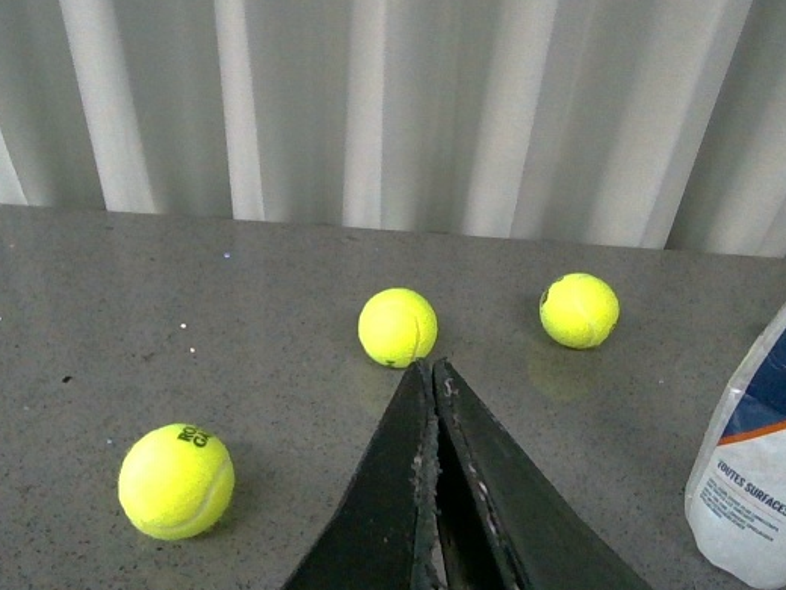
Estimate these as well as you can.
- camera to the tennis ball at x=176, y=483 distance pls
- 34.8 centimeters
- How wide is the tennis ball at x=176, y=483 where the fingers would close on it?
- 6.7 centimeters
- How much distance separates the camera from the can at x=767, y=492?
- 33.7 centimeters
